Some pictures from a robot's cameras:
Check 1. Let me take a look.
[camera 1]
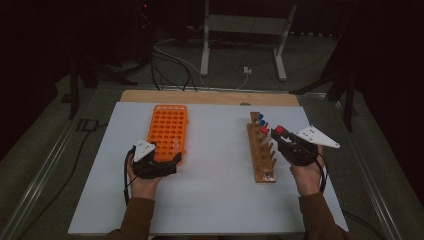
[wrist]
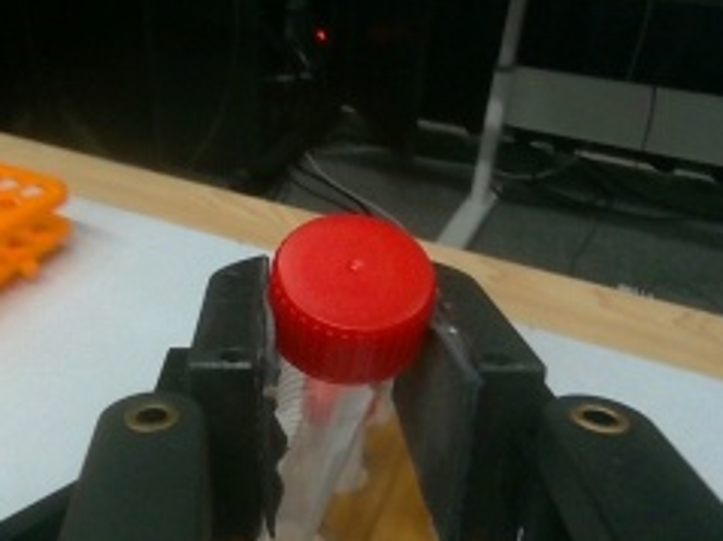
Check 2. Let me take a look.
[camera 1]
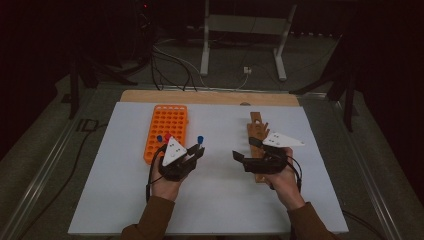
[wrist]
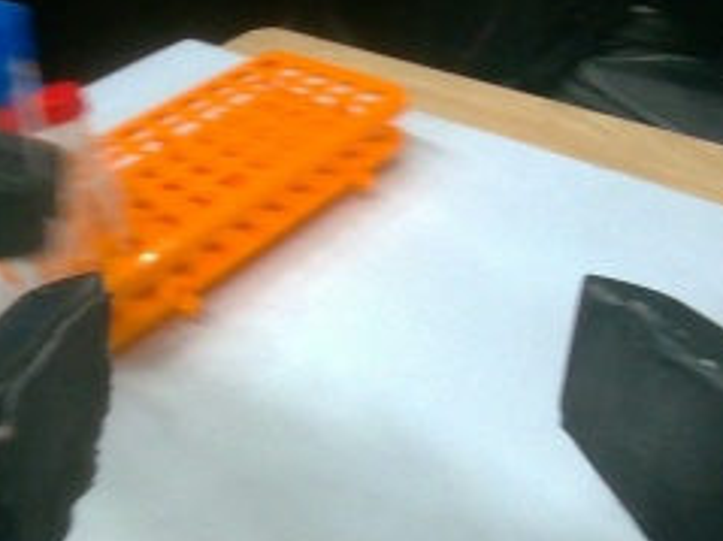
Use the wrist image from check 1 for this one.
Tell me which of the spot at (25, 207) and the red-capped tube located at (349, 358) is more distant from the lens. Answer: The spot at (25, 207)
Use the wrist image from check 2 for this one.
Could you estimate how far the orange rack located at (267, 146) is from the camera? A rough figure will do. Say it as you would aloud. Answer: Fourteen inches
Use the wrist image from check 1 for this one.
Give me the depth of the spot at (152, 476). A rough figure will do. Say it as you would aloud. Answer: Two inches
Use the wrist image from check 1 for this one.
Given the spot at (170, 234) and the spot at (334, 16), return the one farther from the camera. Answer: The spot at (334, 16)
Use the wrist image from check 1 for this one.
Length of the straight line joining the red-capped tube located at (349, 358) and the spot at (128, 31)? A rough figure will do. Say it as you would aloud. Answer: Sixty-four inches
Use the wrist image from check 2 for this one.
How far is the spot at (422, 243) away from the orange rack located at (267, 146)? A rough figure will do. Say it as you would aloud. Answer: Four inches
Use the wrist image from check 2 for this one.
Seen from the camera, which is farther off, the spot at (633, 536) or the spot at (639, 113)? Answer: The spot at (639, 113)
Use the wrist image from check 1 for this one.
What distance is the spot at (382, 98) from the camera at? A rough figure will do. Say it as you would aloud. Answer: Seventy-three inches
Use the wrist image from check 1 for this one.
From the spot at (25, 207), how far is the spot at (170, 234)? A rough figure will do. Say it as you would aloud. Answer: Four inches
